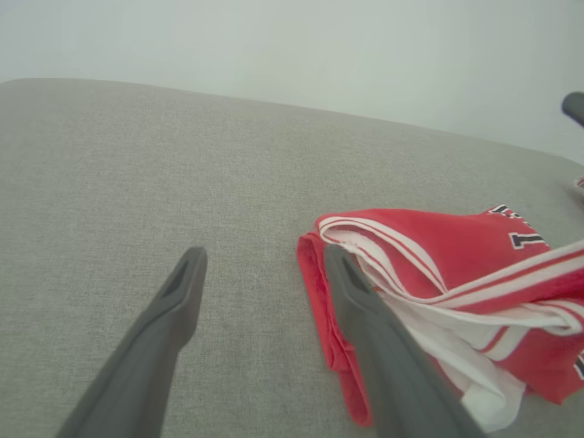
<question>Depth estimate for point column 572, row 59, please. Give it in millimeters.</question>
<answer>About 643 millimeters.</answer>
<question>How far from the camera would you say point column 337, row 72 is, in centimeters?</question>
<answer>About 61.1 centimeters.</answer>
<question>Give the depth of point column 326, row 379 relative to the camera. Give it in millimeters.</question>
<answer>About 177 millimeters.</answer>
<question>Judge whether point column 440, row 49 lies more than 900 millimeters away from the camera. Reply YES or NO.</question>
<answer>NO.</answer>
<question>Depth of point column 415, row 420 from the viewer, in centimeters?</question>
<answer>About 5.4 centimeters.</answer>
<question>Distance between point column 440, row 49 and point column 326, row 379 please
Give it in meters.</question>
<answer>About 0.663 meters.</answer>
